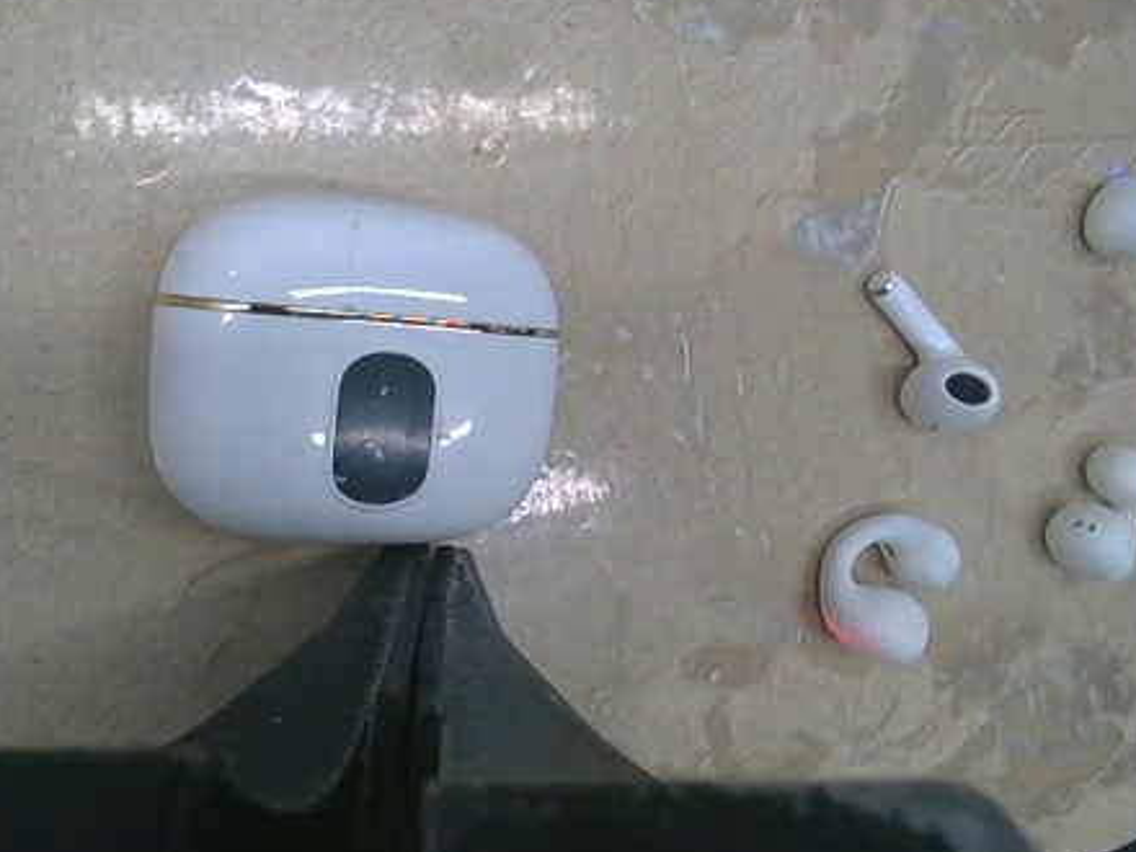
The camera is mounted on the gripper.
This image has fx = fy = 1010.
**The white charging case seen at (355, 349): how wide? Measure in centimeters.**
I'd put it at 5.1 cm.

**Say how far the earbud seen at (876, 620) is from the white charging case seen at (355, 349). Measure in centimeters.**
The distance is about 10.7 cm.

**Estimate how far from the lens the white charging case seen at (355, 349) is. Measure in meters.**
Somewhere near 0.121 m.

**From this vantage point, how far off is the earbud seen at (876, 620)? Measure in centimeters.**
I'd say 17.3 cm.

